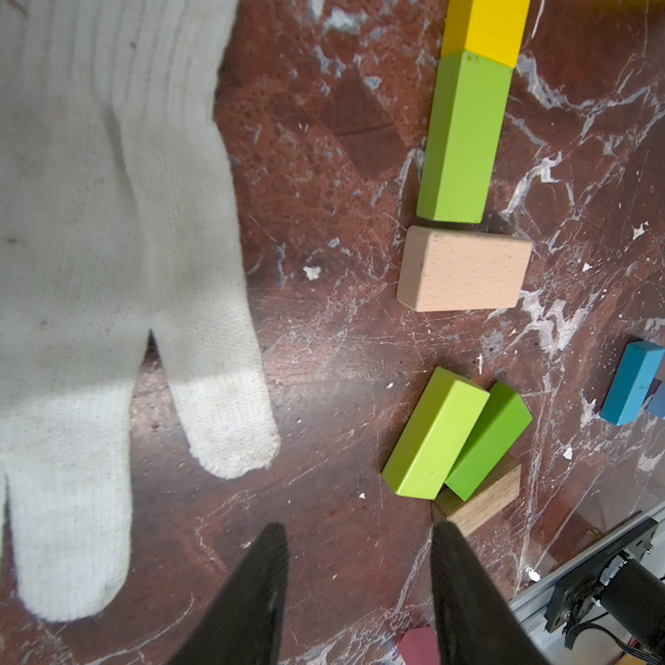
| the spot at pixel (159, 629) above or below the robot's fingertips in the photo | below |
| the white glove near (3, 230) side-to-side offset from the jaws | left: 8 cm |
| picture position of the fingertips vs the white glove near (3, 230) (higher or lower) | lower |
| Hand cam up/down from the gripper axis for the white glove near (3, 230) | up |
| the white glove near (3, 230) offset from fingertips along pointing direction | 2 cm |
